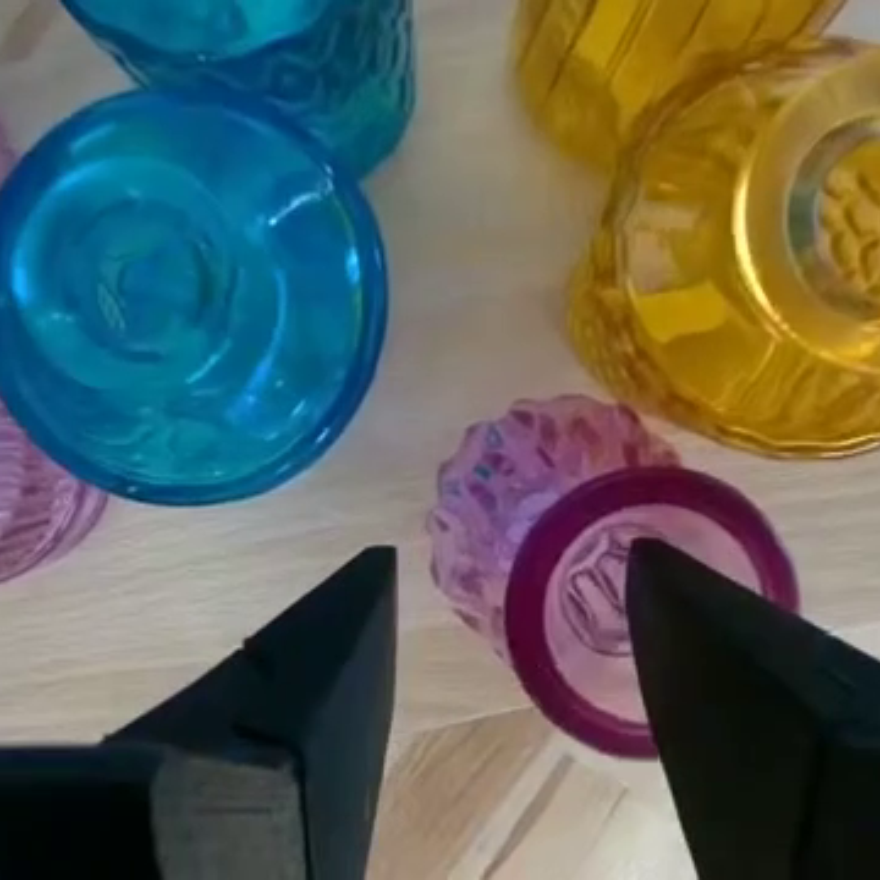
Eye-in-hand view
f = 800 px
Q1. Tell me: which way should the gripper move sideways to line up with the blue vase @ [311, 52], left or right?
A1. Left.

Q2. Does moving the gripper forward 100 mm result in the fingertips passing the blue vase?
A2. Yes.

